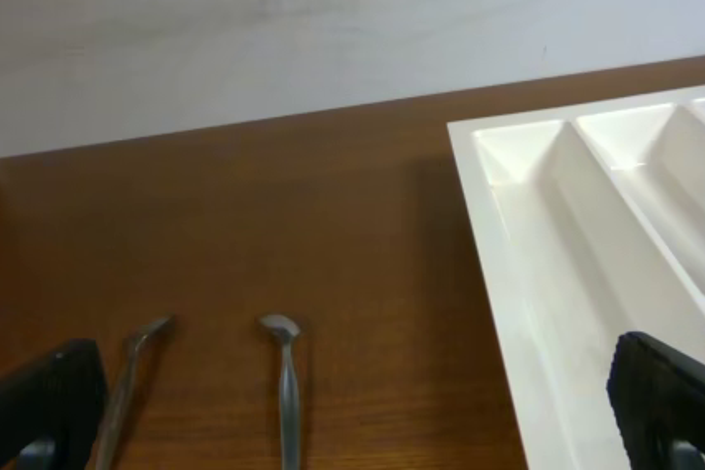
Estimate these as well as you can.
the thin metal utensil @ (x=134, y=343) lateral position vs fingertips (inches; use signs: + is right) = -5.7
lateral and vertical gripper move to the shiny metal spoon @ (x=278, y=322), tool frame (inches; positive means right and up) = (-2.0, -6.2)
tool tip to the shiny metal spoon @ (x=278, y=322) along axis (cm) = 19.0
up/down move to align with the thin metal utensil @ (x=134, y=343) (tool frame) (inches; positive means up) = -7.0
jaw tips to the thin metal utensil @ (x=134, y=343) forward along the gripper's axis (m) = 0.190
